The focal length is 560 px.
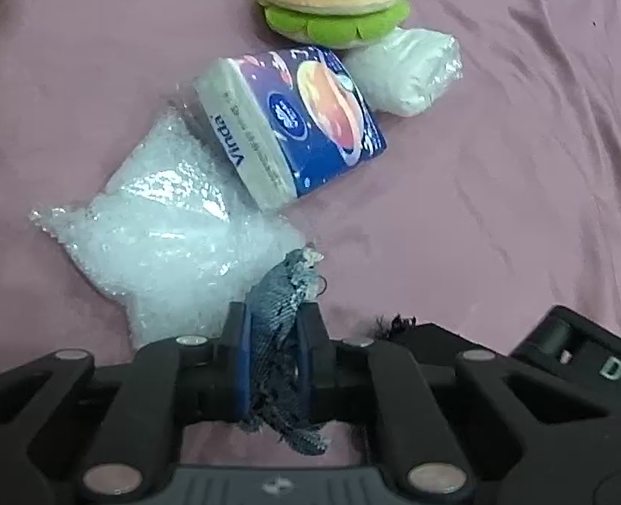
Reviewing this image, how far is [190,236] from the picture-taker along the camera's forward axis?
173 mm

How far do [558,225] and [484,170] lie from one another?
0.185 ft

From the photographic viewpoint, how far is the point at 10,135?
164 mm

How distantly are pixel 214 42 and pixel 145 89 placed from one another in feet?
0.117

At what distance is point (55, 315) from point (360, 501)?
0.134 m

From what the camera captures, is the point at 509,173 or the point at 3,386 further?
the point at 509,173

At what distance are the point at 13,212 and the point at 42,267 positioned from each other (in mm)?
21

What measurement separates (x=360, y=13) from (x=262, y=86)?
0.214ft

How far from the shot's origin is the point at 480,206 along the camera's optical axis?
25.0 cm

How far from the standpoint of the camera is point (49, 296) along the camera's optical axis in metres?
0.163

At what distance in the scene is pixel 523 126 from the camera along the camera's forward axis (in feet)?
0.909

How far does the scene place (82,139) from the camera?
6.87 inches

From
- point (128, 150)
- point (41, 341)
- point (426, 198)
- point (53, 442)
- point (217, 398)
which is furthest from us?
point (426, 198)

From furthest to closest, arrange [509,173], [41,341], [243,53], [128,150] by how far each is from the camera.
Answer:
[509,173] > [243,53] > [128,150] > [41,341]

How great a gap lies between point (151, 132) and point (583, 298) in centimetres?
22.2

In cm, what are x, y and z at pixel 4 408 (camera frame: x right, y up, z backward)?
(-4.9, -2.7, -7.9)

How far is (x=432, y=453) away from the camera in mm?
69

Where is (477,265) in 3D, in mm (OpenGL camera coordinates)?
(75, -7, -243)

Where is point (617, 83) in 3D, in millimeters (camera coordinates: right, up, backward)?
(232, 118, -354)

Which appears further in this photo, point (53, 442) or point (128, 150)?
point (128, 150)

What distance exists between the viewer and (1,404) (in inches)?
3.08

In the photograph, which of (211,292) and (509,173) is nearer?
(211,292)

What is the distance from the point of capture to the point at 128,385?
85mm
